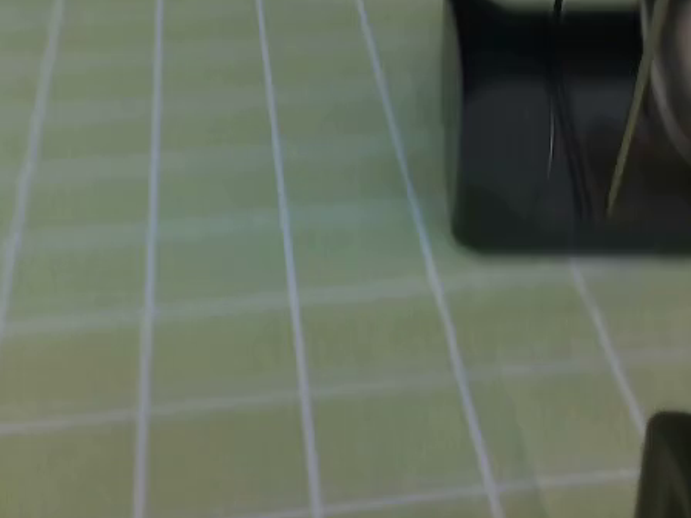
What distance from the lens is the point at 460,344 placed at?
31.1 centimetres

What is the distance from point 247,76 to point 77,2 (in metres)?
0.111

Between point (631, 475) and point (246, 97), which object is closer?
point (631, 475)

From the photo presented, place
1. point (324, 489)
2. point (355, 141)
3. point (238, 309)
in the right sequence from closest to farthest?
point (324, 489)
point (238, 309)
point (355, 141)

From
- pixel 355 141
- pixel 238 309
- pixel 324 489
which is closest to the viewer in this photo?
pixel 324 489

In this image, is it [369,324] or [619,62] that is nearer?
[369,324]

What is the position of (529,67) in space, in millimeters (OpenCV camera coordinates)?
(85, -89, 429)

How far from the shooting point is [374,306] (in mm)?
324

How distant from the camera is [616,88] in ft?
1.366

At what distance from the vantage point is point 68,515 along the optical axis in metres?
0.270

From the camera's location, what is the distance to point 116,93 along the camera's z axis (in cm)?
41.5

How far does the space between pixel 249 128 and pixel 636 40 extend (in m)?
0.185

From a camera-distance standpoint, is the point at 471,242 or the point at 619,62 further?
the point at 619,62

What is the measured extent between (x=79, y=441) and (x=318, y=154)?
0.505 feet

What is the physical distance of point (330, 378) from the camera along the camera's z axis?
30.3 centimetres

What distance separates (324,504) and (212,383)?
57 mm

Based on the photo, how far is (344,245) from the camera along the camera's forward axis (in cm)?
34.5

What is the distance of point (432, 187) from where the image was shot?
1.202ft

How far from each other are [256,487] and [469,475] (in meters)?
0.063

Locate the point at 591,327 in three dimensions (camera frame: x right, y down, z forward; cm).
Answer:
(8.3, 2.3, 31.6)

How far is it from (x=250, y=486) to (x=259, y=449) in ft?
0.042

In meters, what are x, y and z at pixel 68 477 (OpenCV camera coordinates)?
(-0.082, 0.065, 0.279)

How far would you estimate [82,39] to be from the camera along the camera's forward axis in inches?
17.54
